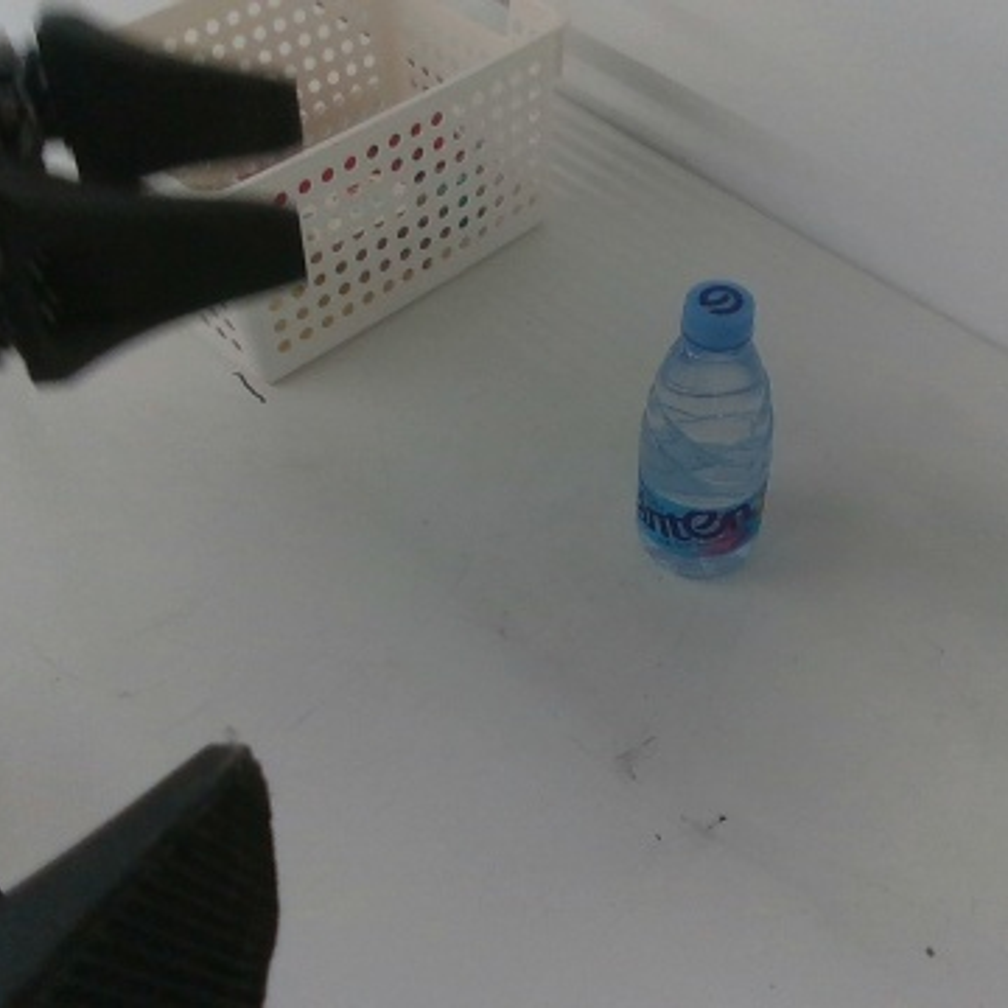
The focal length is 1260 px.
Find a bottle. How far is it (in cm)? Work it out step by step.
Position in the image: (709, 435)
Endpoints: (643, 423), (774, 433)
Apparent size = sqrt((774 - 643)**2 + (433 - 423)**2) = 131 px
Physical size ~ 6.2 cm
Distance = focal length * physical size / apparent size = 1260 * 6.2 / 131 = 59.6 cm
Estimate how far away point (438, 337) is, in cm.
78.2
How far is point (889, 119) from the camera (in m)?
0.765
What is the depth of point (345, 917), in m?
0.548
